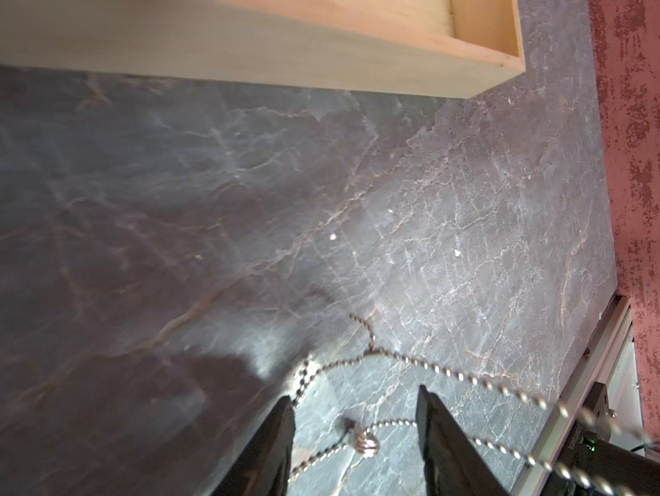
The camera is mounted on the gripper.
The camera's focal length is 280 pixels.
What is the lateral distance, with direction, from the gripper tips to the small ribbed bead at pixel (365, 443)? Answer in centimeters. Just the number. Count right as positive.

+0.4

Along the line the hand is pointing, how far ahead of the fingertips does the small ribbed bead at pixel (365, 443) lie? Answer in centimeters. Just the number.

1.8

